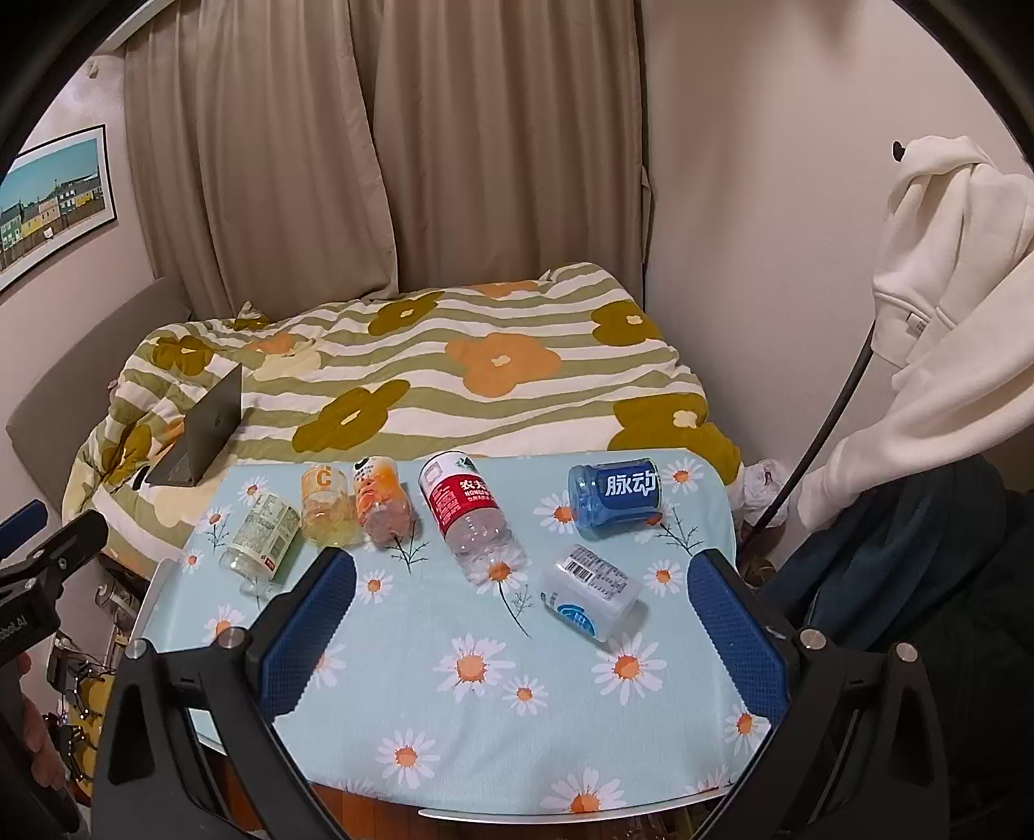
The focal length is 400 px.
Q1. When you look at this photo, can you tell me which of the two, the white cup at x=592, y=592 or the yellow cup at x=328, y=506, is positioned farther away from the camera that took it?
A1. Probably the yellow cup.

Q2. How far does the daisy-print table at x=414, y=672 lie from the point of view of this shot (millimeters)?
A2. 299 mm, roughly.

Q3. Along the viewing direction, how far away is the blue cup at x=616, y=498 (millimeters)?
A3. 373 mm.

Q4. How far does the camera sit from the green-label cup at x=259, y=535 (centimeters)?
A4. That's 34.8 cm.

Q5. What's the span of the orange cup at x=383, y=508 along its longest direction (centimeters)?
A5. It measures roughly 10.1 cm.

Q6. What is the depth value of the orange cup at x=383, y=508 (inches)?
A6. Maybe 14.8 in.

